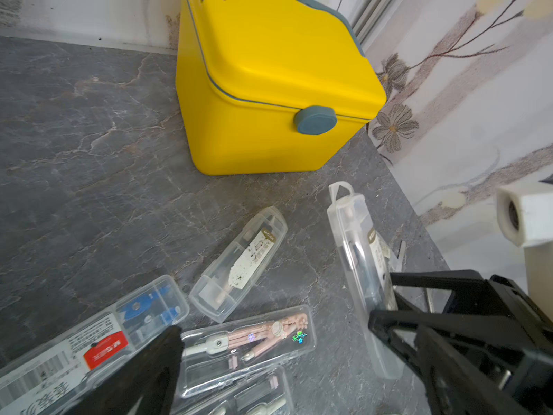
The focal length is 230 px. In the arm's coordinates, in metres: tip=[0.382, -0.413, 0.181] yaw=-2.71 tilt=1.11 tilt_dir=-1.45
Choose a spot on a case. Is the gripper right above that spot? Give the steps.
Case: pixel (232, 349)
Where the gripper would land: (210, 348)
Offset right in the picture ≈ 0.021 m
Offset up in the picture ≈ -0.001 m
Picture right, in the arm's axes = (cos(yaw), sin(yaw)) = (cos(-2.71), sin(-2.71)) = (-0.908, -0.418)
Picture up, in the arm's axes = (-sin(yaw), cos(yaw)) = (0.418, -0.908)
Move = offset right · picture right + offset up · picture up = 0.021 · (-0.908, -0.418) + (-0.001) · (0.418, -0.908) = (-0.019, -0.008) m
Goal = tip + move = (0.382, -0.413) + (-0.019, -0.008) = (0.363, -0.421) m
Distance to move = √((-0.019)² + (-0.008)²) = 0.021 m
Lined up (within 0.02 m)? 0.021 ≥ 0.02, so no
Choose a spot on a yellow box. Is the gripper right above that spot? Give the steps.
Yellow box: pixel (276, 74)
Where the gripper would land: (210, 348)
Offset right in the picture ≈ -0.016 m (measured parallel to the ground, though from here the point appears right of the landing spot)
Offset up in the picture ≈ 0.173 m
Picture right, in the arm's axes = (cos(yaw), sin(yaw)) = (cos(-2.71), sin(-2.71)) = (-0.908, -0.418)
Picture up, in the arm's axes = (-sin(yaw), cos(yaw)) = (0.418, -0.908)
Move = offset right · picture right + offset up · picture up = -0.016 · (-0.908, -0.418) + 0.173 · (0.418, -0.908) = (0.087, -0.150) m
Goal = tip + move = (0.382, -0.413) + (0.087, -0.150) = (0.469, -0.563) m
Distance to move = √(0.087² + (-0.150)²) = 0.173 m
Lined up (within 0.02 m)? 0.173 ≥ 0.02, so no
